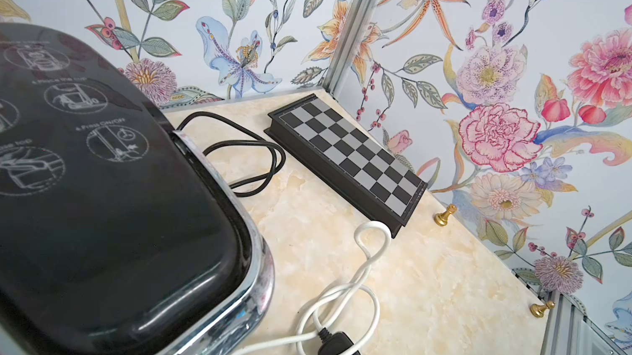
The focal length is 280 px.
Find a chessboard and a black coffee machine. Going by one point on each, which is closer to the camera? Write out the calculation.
Chessboard: at (322, 138), depth ≈ 54.6 cm
Black coffee machine: at (104, 265), depth ≈ 9.8 cm
Compare the depths: 9.8 < 54.6
Closer: black coffee machine
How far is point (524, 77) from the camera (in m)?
0.537
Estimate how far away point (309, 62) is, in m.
0.698
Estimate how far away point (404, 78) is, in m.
0.681
